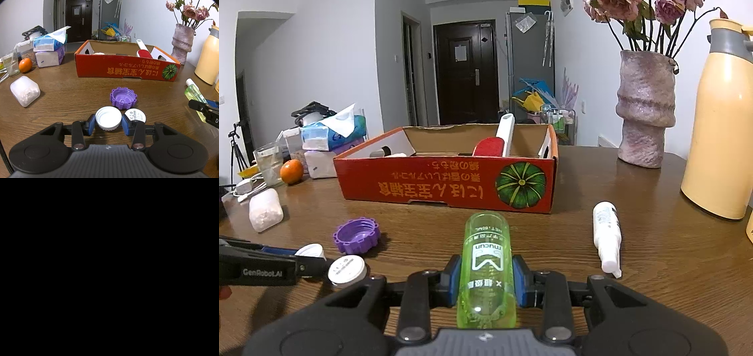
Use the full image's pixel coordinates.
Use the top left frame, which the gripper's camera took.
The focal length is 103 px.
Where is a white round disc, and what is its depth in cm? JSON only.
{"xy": [135, 115], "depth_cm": 17.9}
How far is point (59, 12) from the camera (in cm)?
260.0
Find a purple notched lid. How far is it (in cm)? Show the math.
Pixel: (123, 98)
Endpoints: (110, 97), (136, 99)
Size in the image = √((136 - 110)² + (99 - 97)²) = 26 px
Real size ≈ 5.2 cm
Distance from the camera = focal length · real size / size in the image = 103 · 5.2 / 26 = 20.6 cm
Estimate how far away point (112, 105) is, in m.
0.21
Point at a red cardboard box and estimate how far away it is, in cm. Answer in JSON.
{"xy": [123, 68], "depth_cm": 27.6}
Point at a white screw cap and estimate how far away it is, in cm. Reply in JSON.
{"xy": [108, 118], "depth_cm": 15.4}
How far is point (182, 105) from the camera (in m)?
0.22
